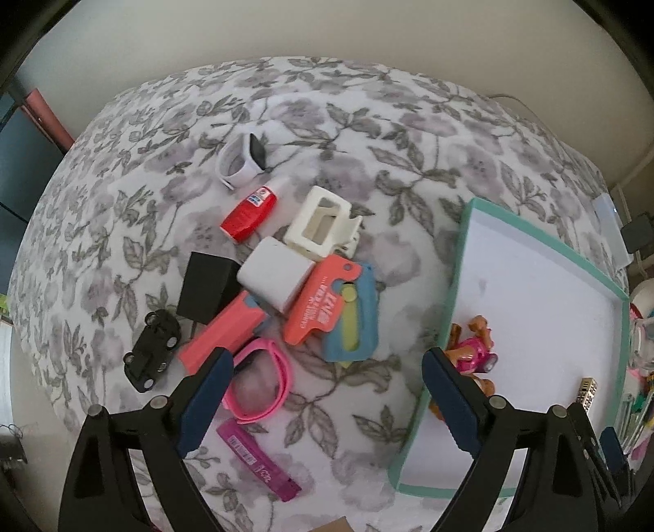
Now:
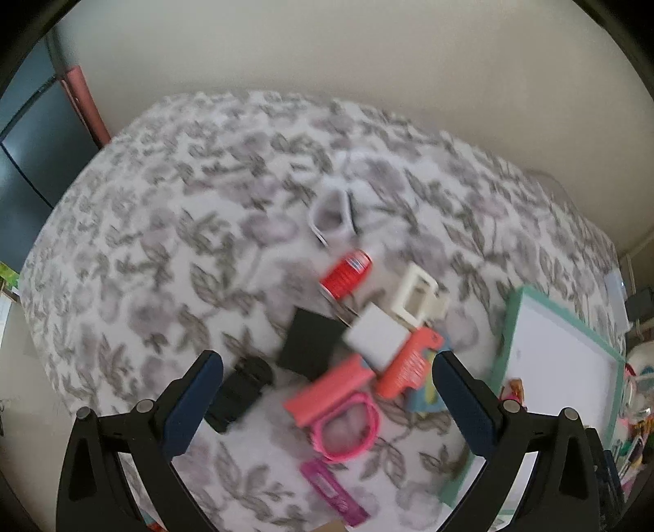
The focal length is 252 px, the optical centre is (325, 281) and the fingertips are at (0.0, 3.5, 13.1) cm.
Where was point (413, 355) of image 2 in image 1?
[320, 290]
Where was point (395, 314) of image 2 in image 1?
[294, 244]
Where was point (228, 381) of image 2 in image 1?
[141, 337]
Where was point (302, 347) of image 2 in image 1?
[198, 293]
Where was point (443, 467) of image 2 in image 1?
[390, 435]
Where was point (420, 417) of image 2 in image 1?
[344, 369]
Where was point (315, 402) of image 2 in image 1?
[199, 348]
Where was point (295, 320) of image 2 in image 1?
[189, 265]
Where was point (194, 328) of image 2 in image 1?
[125, 295]
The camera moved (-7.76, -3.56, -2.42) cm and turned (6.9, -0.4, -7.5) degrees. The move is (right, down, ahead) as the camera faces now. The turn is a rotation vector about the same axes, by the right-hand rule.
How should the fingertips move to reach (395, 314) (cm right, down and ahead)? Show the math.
Same point in image 1: (294, 244)
Lens distortion: small
Without the rotation = (294, 244) rotated by (-6.9, 0.4, 7.5) degrees = (299, 271)
Disparity in x = 299 - 395 = -96 px
Pixels from centre = 299 - 325 = -26 px
Depth = (focal length · move right - pixels from centre · move ahead) / disparity = (252 · (-7.76) - (-26) · (-2.42)) / (-96) = (-1955.52 - 62.92) / (-96) = -2018.44 / (-96) = 21.0 cm
Right of the camera ≈ 6.0 cm
Down from the camera ≈ 2.9 cm
Offset = (right, down, depth) - fingertips = (6.0, 2.9, 21.0) - (0.0, 3.5, 13.1) = (6.0, -0.6, 7.9) cm
If I closed now, would that point be between the fingertips? no
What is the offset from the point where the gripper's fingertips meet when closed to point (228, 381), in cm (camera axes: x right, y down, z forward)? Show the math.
Same point in image 1: (141, 337)
Lens distortion: too large to triangulate
Estimated depth ≈ 18.3 cm
Right of the camera ≈ -8.0 cm
Down from the camera ≈ 8.1 cm
Offset = (right, down, depth) - fingertips = (-8.0, 8.1, 18.3) - (0.0, 3.5, 13.1) = (-8.0, 4.6, 5.2) cm
If I closed now, would that point be between the fingertips? no
